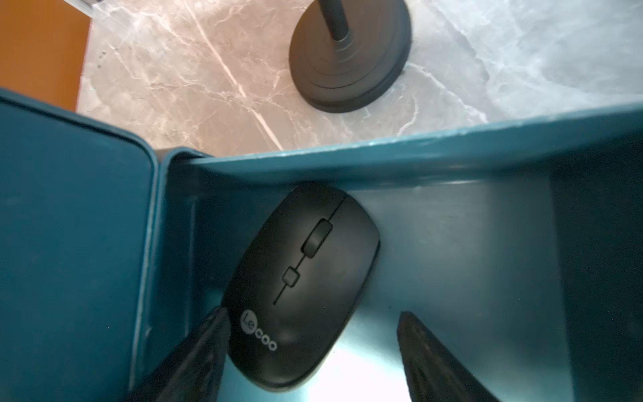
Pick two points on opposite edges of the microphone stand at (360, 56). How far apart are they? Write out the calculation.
Actual span ≈ 11.1 cm
Endpoints: (288, 56), (408, 56)
Span in the image = 408 - 288 = 120 px
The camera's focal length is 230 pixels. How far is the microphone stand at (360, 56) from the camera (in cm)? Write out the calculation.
Depth = focal length * actual span / span in the image = 230 * 11.1 / 120 = 21.3 cm
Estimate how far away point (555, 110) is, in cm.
15.4
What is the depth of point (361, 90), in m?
0.193
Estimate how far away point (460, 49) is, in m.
0.180
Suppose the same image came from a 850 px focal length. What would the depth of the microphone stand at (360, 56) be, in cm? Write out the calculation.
Depth = focal length * actual span / span in the image = 850 * 11.1 / 120 = 78.6 cm
